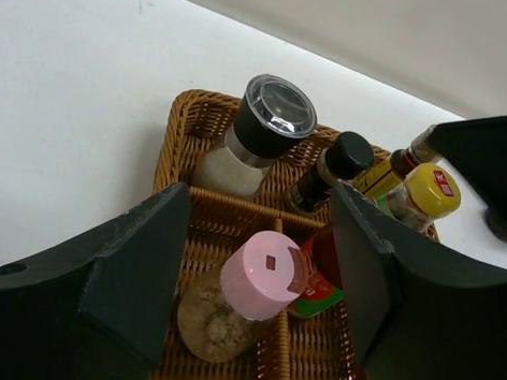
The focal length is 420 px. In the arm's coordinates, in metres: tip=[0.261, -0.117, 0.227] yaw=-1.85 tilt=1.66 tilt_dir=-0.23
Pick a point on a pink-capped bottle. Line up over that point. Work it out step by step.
Pink-capped bottle: at (266, 276)
Going straight down, the gripper lands at: (116, 367)
Offset right in the picture ≈ 0.054 m
Offset up in the picture ≈ 0.028 m
Picture right, in the arm's axes = (cos(yaw), sin(yaw)) = (cos(-1.85), sin(-1.85)) = (-0.276, -0.961)
Picture up, in the arm's axes = (-sin(yaw), cos(yaw)) = (0.961, -0.276)
Move = offset right * picture right + offset up * picture up = 0.054 * (-0.276, -0.961) + 0.028 * (0.961, -0.276) = (0.012, -0.060) m
New position = tip + move = (0.261, -0.117) + (0.012, -0.060) = (0.273, -0.177) m
Length of the move = sqrt(0.012^2 + (-0.060)^2) = 0.061 m
Lined up before moving (within 0.02 m)? 0.061 >= 0.02, so no
